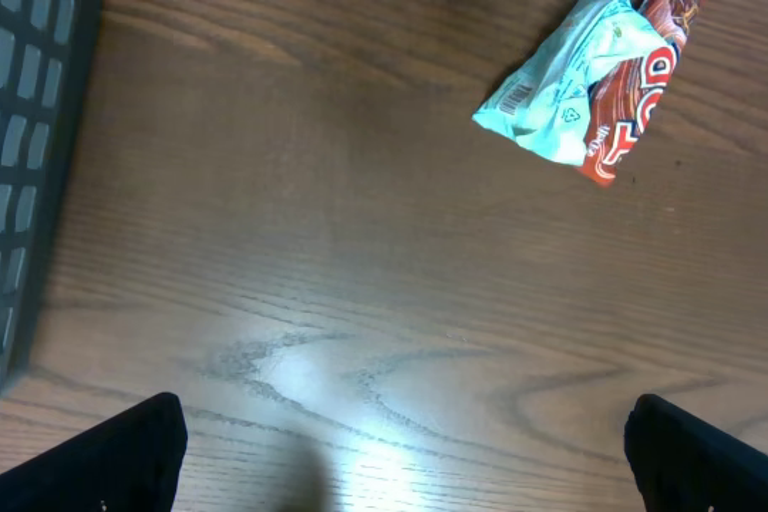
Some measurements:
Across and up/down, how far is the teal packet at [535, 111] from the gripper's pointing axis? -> 8.3 cm to the right, 2.6 cm up
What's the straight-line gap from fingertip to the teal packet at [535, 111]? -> about 25.0 cm
